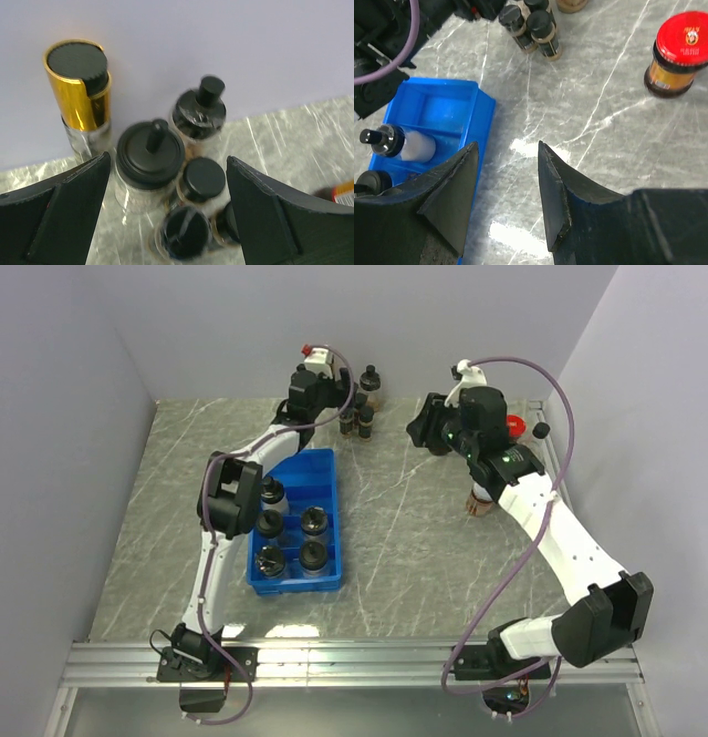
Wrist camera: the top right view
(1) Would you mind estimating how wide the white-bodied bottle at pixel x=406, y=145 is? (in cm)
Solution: 5.7
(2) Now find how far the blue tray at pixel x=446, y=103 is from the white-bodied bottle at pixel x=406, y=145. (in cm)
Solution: 13.2
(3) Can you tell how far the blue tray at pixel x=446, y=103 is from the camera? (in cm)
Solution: 53.2
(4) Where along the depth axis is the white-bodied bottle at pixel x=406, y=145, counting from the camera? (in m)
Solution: 0.438
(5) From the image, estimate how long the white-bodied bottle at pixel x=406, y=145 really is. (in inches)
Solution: 5.6
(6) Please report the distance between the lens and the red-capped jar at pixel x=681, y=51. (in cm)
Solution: 26.8
